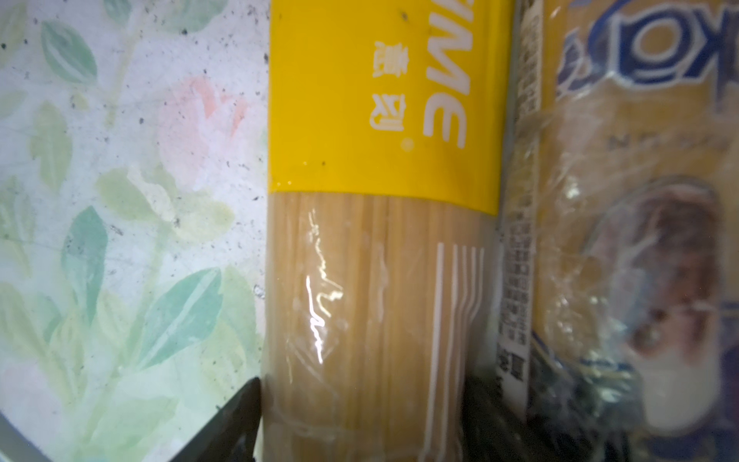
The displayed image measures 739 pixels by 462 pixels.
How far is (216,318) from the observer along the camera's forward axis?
0.362 ft

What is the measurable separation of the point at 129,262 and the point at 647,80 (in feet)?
0.61

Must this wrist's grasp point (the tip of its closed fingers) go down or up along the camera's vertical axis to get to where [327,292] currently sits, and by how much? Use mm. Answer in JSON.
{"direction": "up", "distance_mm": 38}

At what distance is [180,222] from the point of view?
11.2 cm

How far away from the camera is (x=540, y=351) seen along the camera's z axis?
0.07 m

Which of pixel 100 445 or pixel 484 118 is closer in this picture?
pixel 484 118

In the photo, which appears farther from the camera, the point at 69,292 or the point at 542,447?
the point at 69,292

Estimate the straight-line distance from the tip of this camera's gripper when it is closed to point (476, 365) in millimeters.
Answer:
45

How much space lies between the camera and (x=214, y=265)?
4.35 inches

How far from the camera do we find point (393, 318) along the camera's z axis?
6.9 centimetres

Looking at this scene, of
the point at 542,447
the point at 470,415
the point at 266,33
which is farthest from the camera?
the point at 266,33

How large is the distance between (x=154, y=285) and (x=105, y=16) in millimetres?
114

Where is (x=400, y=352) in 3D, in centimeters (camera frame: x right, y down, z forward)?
(1.0, 2.7, 6.9)

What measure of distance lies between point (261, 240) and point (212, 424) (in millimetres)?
60

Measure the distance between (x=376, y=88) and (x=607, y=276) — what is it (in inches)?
2.92

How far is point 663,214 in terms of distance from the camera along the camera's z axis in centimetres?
6.2

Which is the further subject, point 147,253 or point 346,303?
point 147,253

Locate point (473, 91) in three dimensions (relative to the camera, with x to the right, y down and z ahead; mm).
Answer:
(32, -41, 74)

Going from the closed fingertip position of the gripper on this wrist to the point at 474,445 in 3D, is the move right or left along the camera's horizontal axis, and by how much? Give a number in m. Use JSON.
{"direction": "right", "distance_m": 0.036}

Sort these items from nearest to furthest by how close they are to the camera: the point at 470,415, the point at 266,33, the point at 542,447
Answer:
the point at 542,447 → the point at 470,415 → the point at 266,33

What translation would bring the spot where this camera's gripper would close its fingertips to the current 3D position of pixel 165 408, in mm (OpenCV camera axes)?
(-86, 17, 19)

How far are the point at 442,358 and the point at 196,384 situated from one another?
10.6cm

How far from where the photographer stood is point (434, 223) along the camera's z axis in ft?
0.23

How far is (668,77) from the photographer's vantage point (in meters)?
0.06

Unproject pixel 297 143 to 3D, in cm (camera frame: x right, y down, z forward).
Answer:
(-1.9, -2.7, 7.3)

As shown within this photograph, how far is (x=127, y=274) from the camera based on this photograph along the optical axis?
115mm

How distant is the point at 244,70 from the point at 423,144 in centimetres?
8.8
